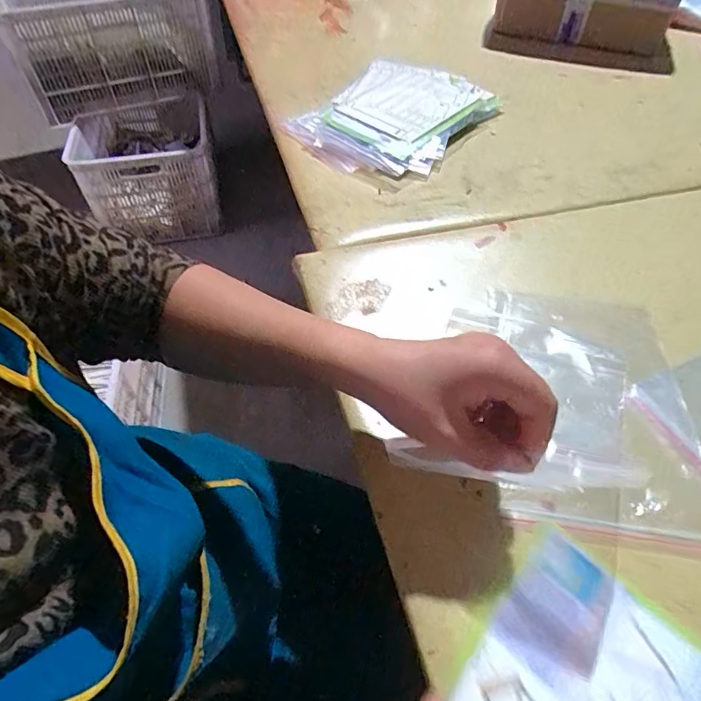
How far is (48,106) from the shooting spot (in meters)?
1.479

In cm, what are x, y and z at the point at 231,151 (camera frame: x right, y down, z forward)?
(-45.4, -76.0, 183.6)

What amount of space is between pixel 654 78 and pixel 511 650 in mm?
951

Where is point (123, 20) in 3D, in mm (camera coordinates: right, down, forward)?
(-669, -971, 1414)

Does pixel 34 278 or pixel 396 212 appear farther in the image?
pixel 396 212

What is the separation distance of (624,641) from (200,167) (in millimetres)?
1630

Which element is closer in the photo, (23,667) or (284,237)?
(23,667)

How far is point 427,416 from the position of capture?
0.286 metres

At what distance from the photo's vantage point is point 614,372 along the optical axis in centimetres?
42.4

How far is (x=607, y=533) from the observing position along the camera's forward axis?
1.107 feet

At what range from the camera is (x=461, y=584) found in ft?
1.031

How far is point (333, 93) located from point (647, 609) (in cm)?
69.4

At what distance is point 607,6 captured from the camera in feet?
2.754

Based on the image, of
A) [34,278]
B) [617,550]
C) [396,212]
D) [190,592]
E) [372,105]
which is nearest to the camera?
[34,278]

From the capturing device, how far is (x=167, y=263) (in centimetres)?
37.8

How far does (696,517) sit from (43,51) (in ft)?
6.111

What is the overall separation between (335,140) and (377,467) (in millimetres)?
456

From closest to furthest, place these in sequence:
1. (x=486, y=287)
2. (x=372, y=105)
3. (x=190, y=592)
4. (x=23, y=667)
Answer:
(x=23, y=667), (x=190, y=592), (x=486, y=287), (x=372, y=105)

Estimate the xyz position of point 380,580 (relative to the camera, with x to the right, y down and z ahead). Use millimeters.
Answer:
(32, 245, 511)

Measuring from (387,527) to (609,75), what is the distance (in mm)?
907

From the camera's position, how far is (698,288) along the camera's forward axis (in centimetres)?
49.0

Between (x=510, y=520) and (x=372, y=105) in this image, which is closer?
(x=510, y=520)

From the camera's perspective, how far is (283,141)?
67.2 centimetres
